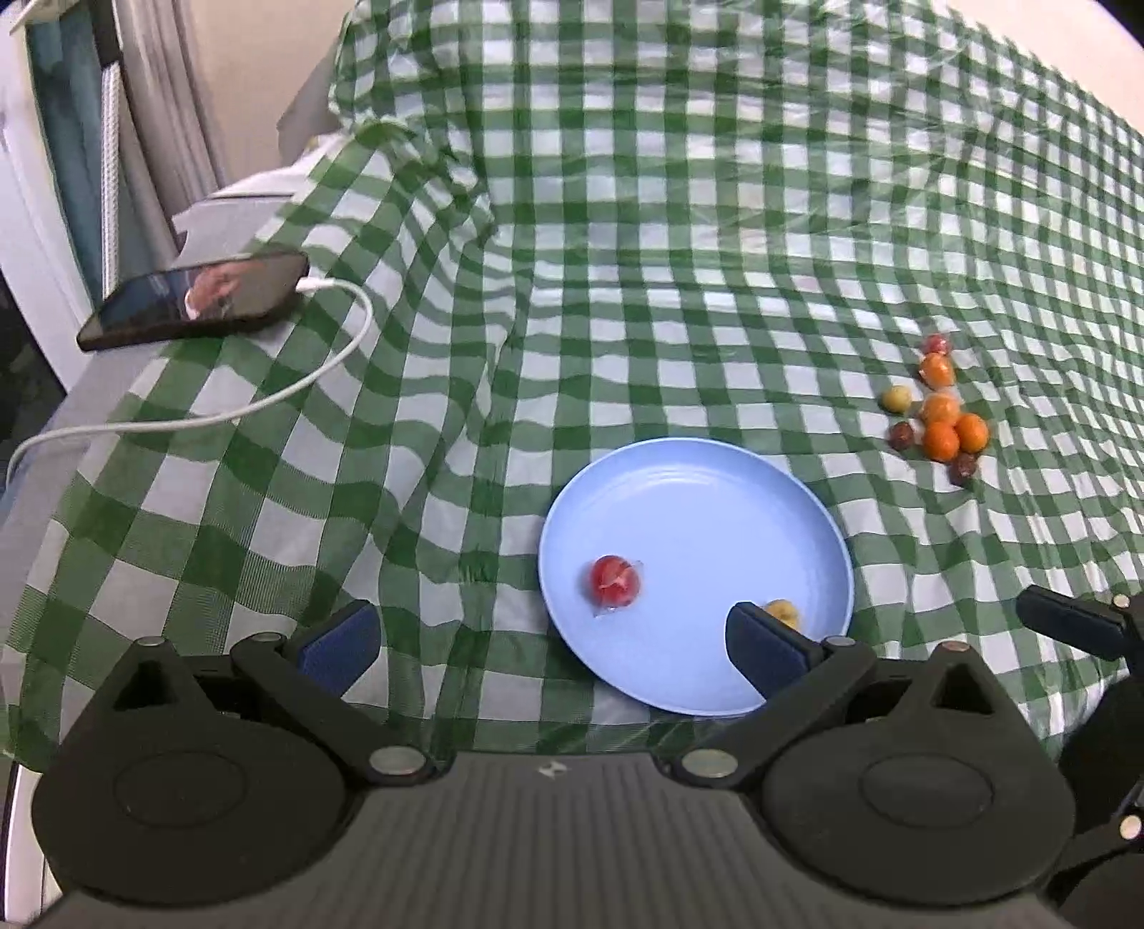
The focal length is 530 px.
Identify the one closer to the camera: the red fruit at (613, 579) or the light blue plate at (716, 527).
Looks like the red fruit.
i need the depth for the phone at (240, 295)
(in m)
Maybe 0.257m.
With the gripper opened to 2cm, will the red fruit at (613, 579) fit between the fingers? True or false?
false
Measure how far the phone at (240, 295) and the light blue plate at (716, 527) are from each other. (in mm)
337mm or so.
